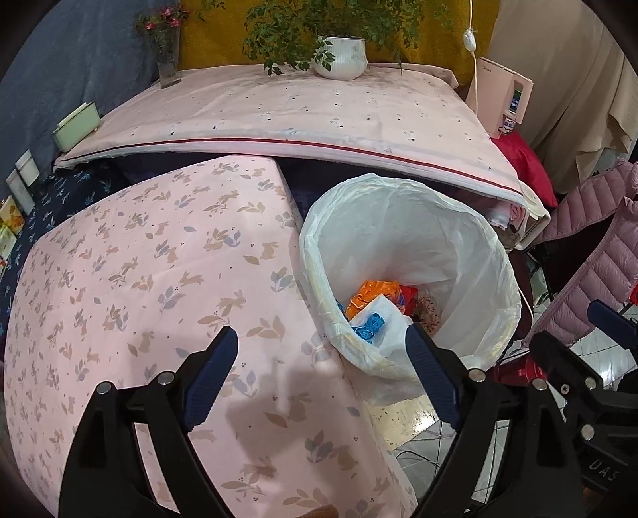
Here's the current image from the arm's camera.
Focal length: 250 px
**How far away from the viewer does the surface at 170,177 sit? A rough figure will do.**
343 mm from the camera.

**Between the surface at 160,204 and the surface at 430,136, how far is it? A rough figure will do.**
~457 mm

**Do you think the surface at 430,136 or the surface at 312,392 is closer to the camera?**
The surface at 312,392 is nearer.

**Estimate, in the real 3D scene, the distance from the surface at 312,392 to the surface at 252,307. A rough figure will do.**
It's about 94 mm.

